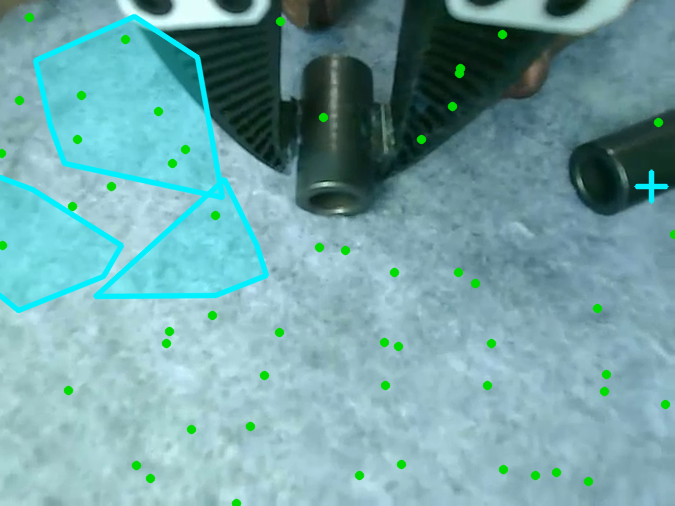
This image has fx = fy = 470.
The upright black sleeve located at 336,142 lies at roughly 10.4 centimeters from the camera.
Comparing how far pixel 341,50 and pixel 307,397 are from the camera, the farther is pixel 341,50.
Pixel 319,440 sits 10.2 centimeters from the camera.
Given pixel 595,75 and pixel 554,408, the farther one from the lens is pixel 595,75.
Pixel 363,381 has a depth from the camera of 10.6 centimeters.
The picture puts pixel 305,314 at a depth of 11.0 centimeters.
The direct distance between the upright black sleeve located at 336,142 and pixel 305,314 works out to 4.0 centimeters.
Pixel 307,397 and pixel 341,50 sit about 9.2 centimeters from each other.
